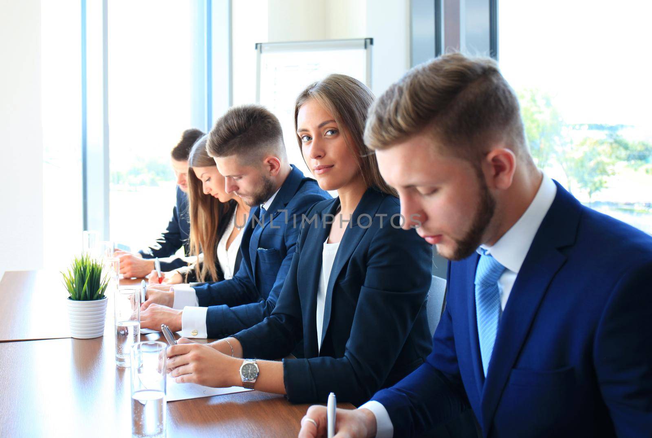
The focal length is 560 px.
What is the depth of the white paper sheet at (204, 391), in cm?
124.6
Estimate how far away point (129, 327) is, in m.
1.509
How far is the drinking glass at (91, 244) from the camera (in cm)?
230.1
